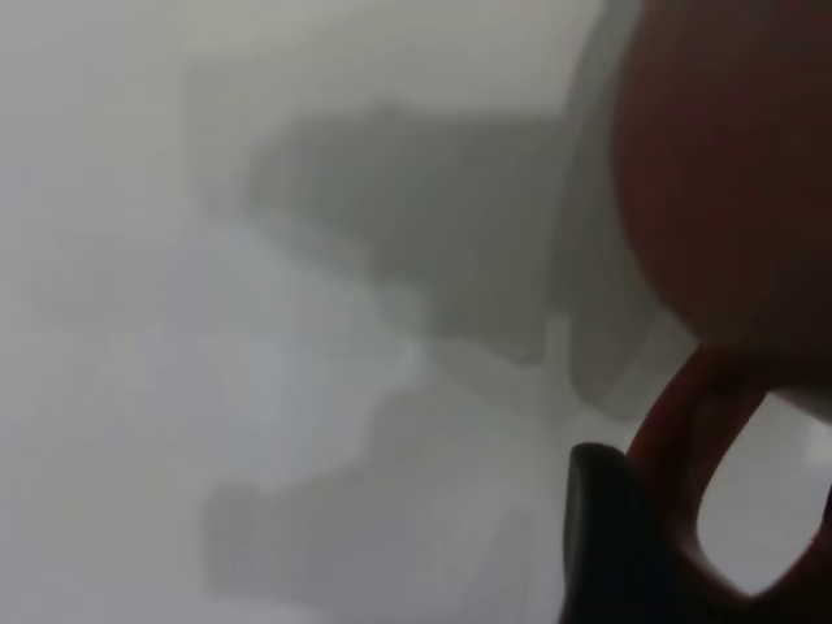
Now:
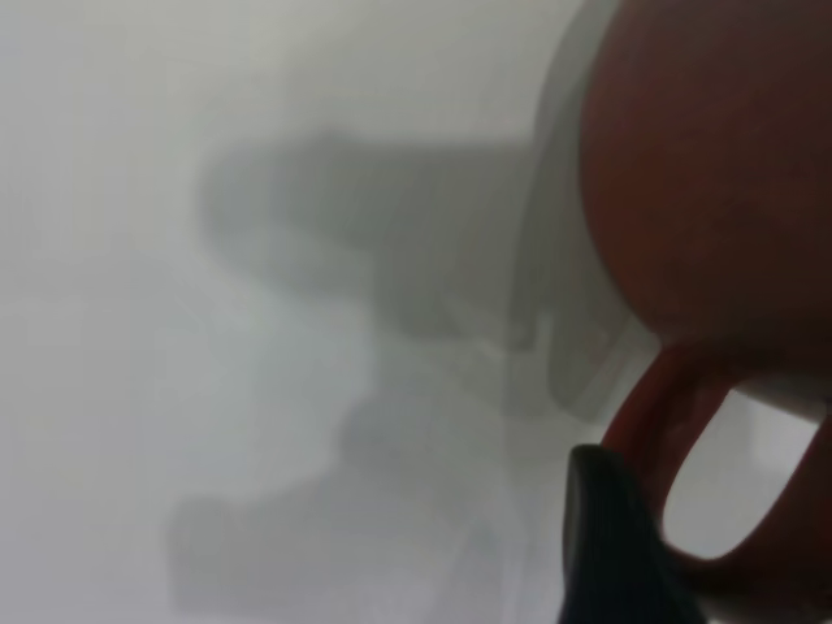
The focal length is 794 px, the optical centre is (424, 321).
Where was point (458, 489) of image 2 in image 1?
out of view
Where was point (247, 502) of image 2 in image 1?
out of view
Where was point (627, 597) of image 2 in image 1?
on the gripper
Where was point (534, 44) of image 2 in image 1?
out of view
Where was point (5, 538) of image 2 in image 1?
out of view
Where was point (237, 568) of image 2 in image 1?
out of view
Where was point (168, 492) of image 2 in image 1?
out of view
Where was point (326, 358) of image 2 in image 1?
out of view
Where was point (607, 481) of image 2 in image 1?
on the gripper
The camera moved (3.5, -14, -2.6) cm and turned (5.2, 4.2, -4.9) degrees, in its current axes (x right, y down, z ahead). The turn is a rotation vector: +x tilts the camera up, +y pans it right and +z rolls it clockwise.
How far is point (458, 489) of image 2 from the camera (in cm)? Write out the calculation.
Match in image 1: out of view, so can't triangulate
Estimated depth ≈ 18.7 cm
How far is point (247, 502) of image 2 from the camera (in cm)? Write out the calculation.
Match in image 1: out of view, so can't triangulate
Estimated depth ≈ 18.5 cm
